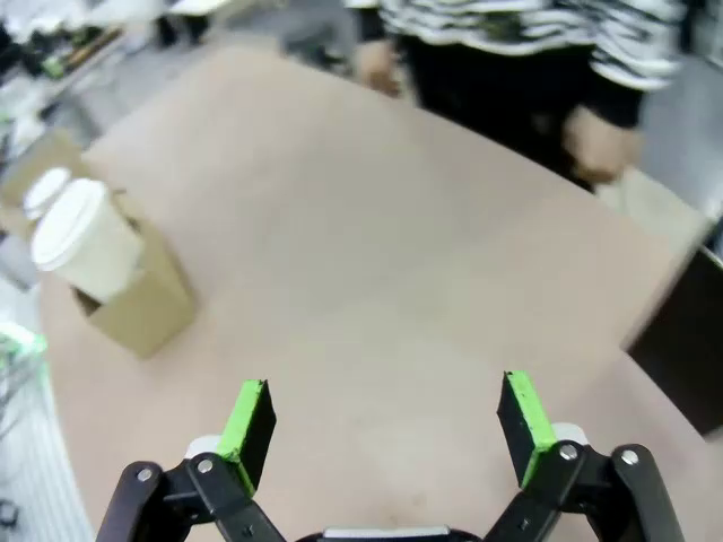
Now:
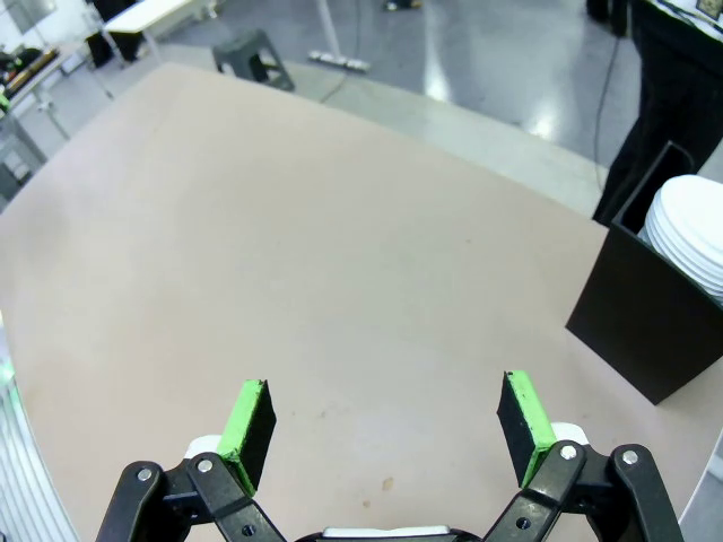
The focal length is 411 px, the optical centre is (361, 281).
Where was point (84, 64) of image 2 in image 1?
[149, 45]
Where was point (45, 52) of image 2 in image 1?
[108, 31]
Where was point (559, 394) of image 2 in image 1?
[608, 421]
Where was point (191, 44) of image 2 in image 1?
[256, 31]
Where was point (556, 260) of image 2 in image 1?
[617, 276]
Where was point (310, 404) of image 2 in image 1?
[345, 405]
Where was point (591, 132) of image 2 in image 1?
[655, 147]
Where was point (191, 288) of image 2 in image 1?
[236, 273]
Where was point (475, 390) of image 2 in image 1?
hidden
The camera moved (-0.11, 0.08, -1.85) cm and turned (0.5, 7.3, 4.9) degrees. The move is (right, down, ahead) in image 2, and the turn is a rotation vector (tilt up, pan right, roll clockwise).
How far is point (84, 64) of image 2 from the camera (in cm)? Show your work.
Same point in image 1: (149, 45)
Lens distortion: too large to triangulate
Depth ≈ 402.9 cm
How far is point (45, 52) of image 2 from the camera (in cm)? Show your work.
Same point in image 1: (108, 31)
Lens distortion: too large to triangulate
Depth ≈ 148.6 cm
